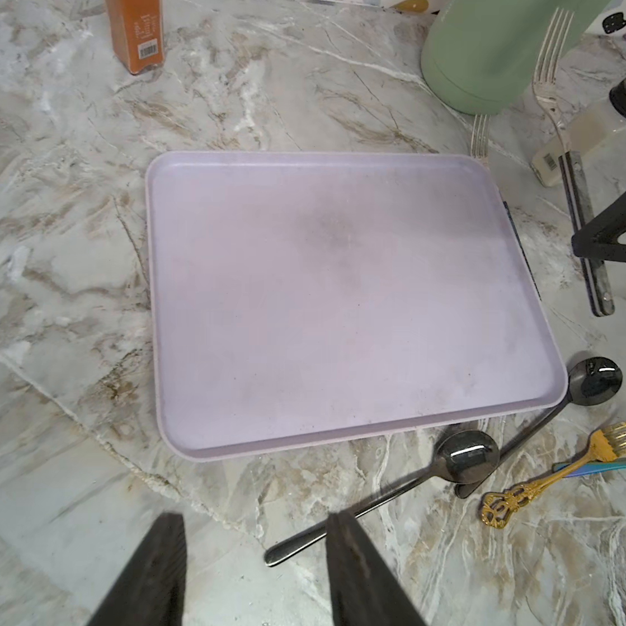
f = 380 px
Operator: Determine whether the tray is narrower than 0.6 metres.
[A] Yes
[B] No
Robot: A
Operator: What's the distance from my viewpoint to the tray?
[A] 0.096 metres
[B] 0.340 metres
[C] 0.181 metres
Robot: B
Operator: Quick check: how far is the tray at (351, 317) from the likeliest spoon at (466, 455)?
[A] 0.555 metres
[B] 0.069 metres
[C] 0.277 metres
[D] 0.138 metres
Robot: D
